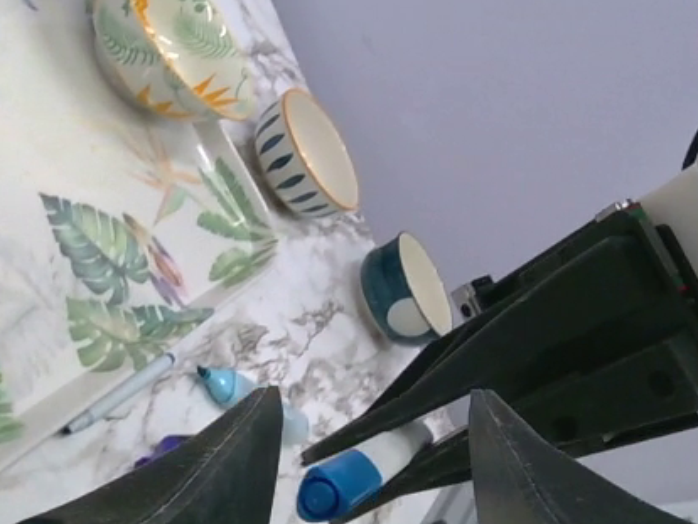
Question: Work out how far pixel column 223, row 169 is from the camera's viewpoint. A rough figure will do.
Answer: Pixel column 223, row 169 sits about 51 cm away.

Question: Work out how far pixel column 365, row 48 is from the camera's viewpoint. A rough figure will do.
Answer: Pixel column 365, row 48 sits about 80 cm away.

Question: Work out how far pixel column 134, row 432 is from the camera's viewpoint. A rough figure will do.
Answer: Pixel column 134, row 432 sits about 33 cm away.

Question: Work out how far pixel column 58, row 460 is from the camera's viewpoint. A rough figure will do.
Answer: Pixel column 58, row 460 sits about 29 cm away.

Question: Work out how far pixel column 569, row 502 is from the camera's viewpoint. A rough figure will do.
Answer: Pixel column 569, row 502 sits about 8 cm away.

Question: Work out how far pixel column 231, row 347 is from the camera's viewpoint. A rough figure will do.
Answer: Pixel column 231, row 347 sits about 44 cm away.

